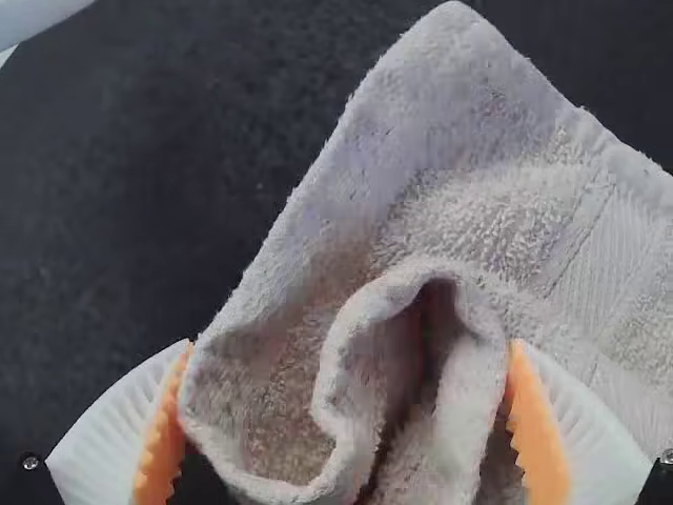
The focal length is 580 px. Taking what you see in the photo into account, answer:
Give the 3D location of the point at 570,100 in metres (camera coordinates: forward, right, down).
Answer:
(0.174, 0.076, -0.055)

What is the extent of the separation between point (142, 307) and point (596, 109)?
7.06 inches

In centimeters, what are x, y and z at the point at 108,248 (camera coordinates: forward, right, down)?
(22.2, -9.7, -0.7)

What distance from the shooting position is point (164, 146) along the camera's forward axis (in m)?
0.23

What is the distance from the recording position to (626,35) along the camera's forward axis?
0.17m

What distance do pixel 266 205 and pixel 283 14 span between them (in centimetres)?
9.1

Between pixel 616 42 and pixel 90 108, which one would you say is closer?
pixel 616 42

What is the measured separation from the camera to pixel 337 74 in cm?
20.8

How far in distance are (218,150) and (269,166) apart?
2.6 centimetres

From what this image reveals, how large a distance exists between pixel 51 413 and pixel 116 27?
0.657 feet

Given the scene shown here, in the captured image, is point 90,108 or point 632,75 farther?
point 90,108

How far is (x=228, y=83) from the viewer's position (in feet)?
0.74

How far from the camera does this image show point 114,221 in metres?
0.23

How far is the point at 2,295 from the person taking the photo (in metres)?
0.24

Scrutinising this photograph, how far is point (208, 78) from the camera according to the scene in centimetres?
23.1

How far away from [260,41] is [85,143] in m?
0.10

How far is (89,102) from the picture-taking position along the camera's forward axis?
25.5 centimetres

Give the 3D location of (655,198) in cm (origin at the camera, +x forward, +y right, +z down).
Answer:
(14.8, 9.2, -2.0)

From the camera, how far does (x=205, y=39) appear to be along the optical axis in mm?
239

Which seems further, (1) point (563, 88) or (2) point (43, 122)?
(2) point (43, 122)

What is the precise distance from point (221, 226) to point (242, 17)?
103 millimetres
